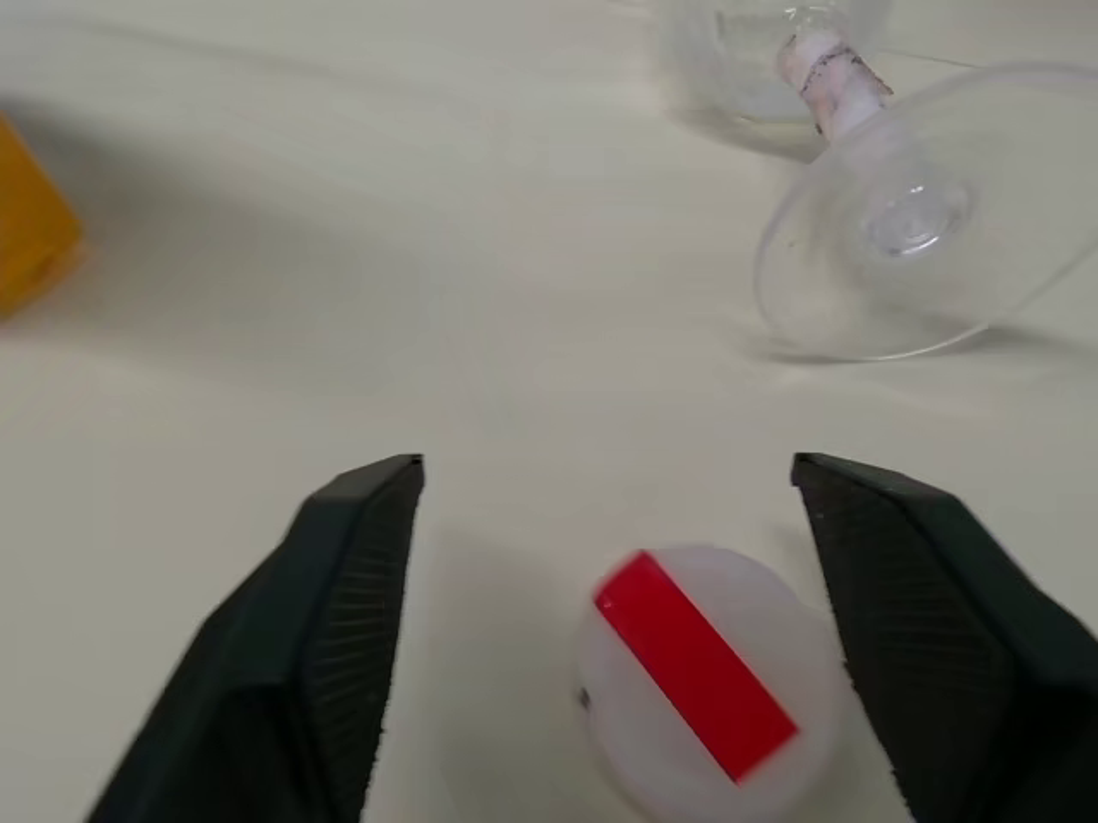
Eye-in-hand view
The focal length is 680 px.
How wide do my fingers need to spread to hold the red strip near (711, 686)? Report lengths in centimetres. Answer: Looks like 1.2 centimetres.
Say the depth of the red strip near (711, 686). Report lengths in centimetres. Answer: Depth: 10.3 centimetres.
